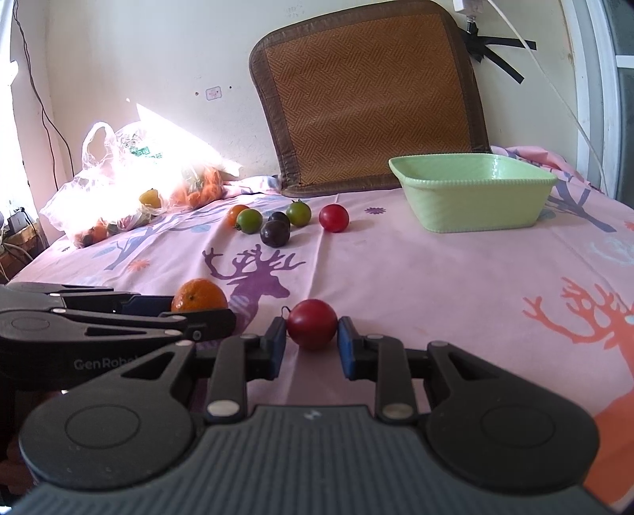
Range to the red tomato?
About 13.8 centimeters
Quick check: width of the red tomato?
About 2.5 centimeters
